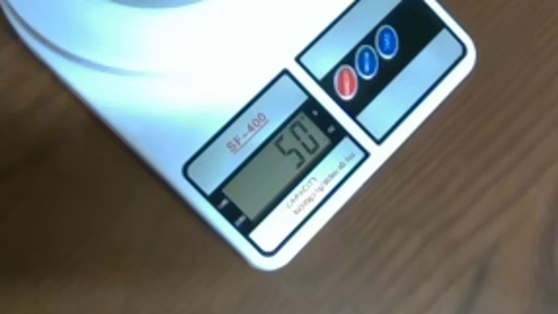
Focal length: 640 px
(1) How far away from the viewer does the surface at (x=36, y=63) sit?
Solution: 306 mm
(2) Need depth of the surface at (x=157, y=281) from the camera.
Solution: 283 mm
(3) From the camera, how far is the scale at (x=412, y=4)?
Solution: 308 mm
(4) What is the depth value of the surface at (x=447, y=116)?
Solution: 316 mm
